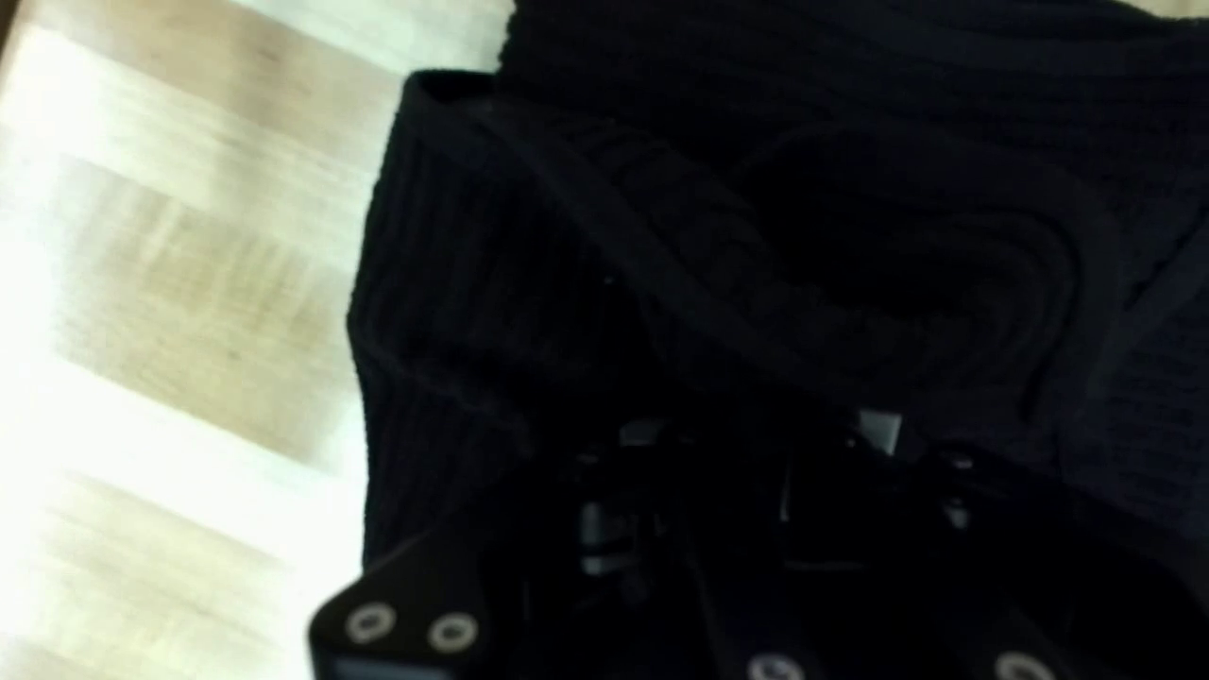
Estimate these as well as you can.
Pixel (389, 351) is 2.6 centimetres above the table.
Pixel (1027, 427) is 2.7 centimetres above the table.
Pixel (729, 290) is 4.3 centimetres above the table.
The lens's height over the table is 18.1 centimetres.
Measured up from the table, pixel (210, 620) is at 0.0 centimetres.
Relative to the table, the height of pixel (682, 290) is 4.2 centimetres.
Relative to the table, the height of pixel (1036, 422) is 2.7 centimetres.
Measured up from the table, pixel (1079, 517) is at 7.7 centimetres.
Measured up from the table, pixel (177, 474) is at 0.0 centimetres.
